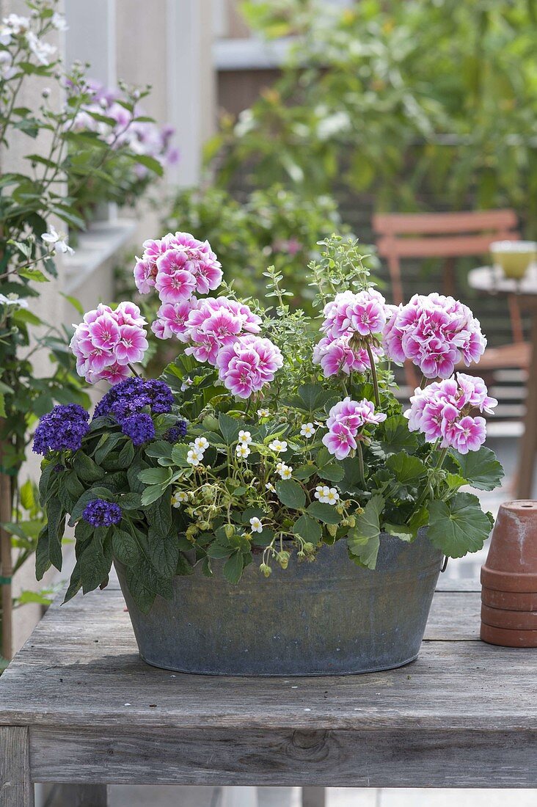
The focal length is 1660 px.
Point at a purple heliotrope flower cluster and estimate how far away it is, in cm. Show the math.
Position in the image: (134, 406)
Opposite edges: (95, 417), (172, 394)
Span in the image = sqrt((172 - 95)^2 + (417 - 394)^2) = 80 px
Actual span ≈ 8.9 cm
Distance from the camera = focal length * actual span / span in the image = 1660 * 8.9 / 80 = 184.7 cm
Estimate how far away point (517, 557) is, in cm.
192.2
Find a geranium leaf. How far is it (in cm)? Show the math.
Position in the image: (367, 533)
Opposite edges: (360, 565), (375, 495)
Span in the image = sqrt((375 - 360)^2 + (565 - 495)^2) = 72 px
Actual span ≈ 7.7 cm
Distance from the camera = focal length * actual span / span in the image = 1660 * 7.7 / 72 = 177.5 cm
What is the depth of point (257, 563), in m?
1.829
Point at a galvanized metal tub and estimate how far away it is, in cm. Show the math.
Position in the image: (295, 615)
Opposite edges: (137, 637), (433, 593)
Span in the image = sqrt((433 - 137)^2 + (637 - 593)^2) = 299 px
Actual span ≈ 33.4 cm
Distance from the camera = focal length * actual span / span in the image = 1660 * 33.4 / 299 = 185.4 cm
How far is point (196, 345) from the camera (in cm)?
189.5
